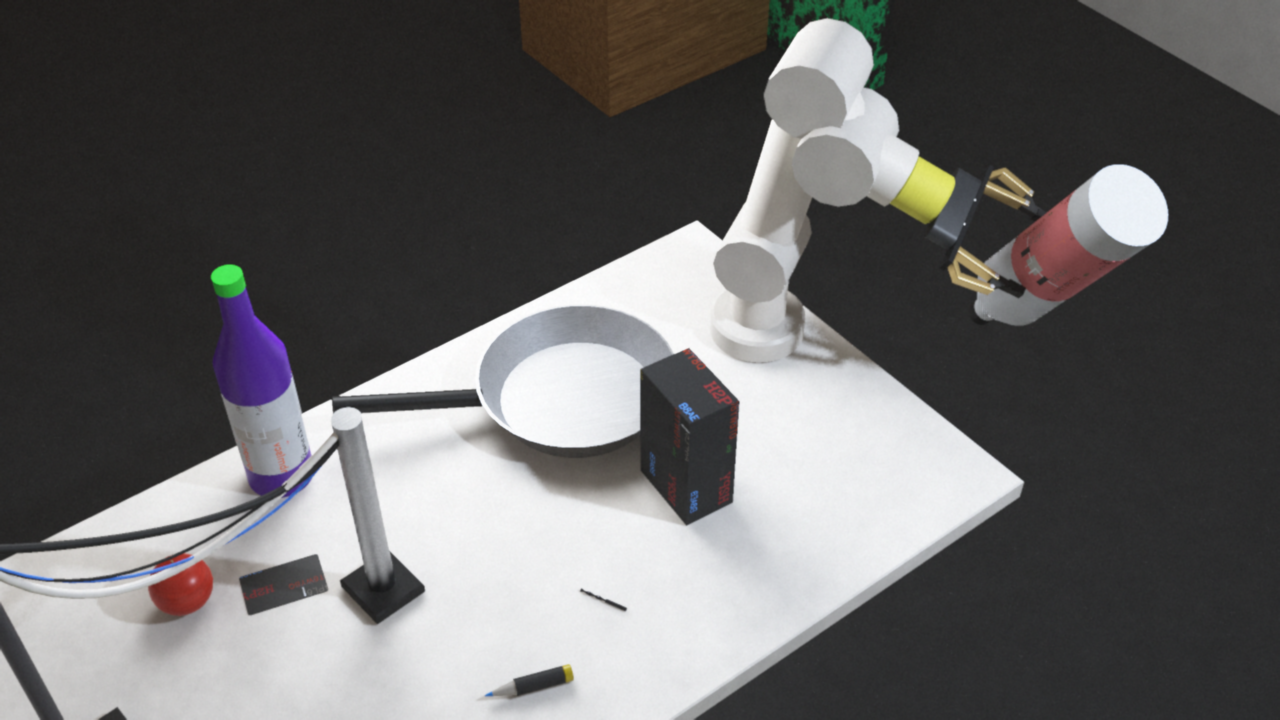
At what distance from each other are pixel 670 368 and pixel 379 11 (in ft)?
8.982

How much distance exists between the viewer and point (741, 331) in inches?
68.23

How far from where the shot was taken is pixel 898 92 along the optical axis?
11.958 feet

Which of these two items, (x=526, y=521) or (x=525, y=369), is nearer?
(x=526, y=521)

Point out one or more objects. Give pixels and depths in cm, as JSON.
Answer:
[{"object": "pan", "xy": [552, 380], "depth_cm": 171.7}, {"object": "marker", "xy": [535, 681], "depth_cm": 139.9}]

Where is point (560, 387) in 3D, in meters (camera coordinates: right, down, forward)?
(-0.096, 0.033, 1.709)

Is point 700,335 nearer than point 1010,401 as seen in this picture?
Yes

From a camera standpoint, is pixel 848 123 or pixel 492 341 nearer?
pixel 848 123

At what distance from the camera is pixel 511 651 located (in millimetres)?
1444

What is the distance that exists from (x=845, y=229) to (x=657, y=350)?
5.324 feet

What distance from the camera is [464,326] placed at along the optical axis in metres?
3.017

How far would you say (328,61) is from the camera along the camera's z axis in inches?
147.96

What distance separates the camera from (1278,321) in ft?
9.907

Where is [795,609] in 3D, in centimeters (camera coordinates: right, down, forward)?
(16.3, 26.2, 148.0)

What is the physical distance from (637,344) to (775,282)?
0.651ft

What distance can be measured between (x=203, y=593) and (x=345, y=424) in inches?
11.53

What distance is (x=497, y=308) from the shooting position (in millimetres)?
3057

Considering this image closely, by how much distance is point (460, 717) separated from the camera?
1.389m
